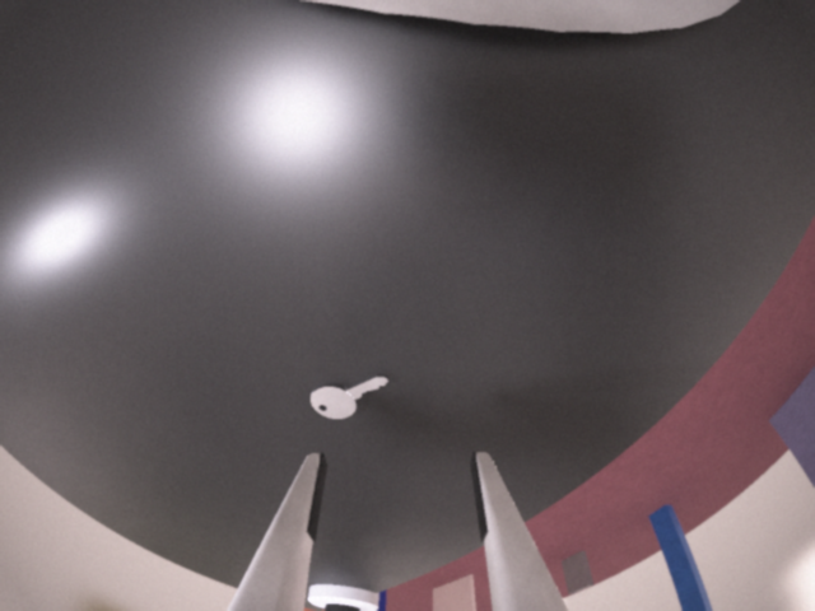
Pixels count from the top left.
[INFO] lateral and vertical fingertip move to the spot at pixel x=397, y=539: 0 cm left, then 17 cm down
[INFO] fingertip move to the spot at pixel x=628, y=232: 8 cm right, then 7 cm up, then 4 cm forward
[INFO] gripper advance to level with the spot at pixel x=427, y=163: 4 cm
[INFO] the key at x=343, y=396 left/right of gripper: left
[INFO] jaw tips to the key at x=343, y=396 forward along the gripper's axis: 4 cm
[INFO] hand lateral shift for the spot at pixel x=427, y=163: 1 cm right
